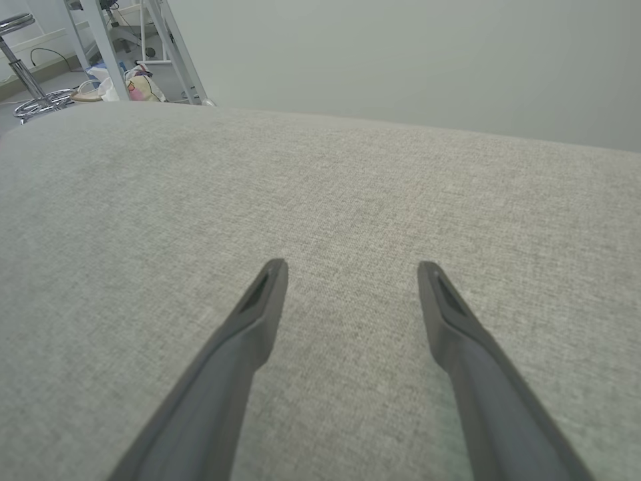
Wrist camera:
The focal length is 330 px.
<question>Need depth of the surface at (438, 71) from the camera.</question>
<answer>41cm.</answer>
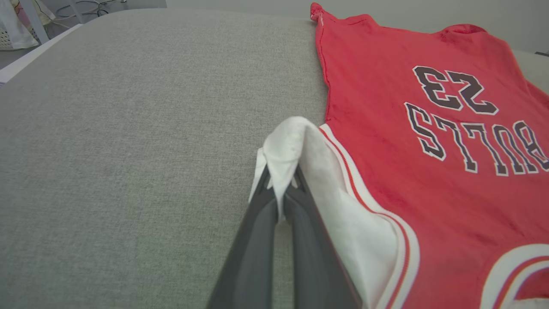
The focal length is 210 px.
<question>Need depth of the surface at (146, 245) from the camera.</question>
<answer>14cm.</answer>
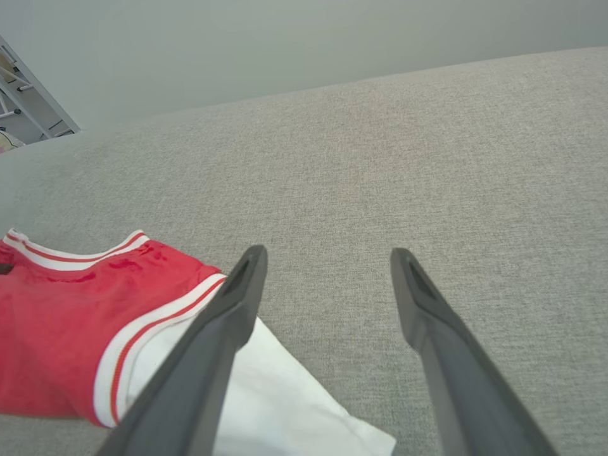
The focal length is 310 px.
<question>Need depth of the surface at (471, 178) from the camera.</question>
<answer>22cm.</answer>
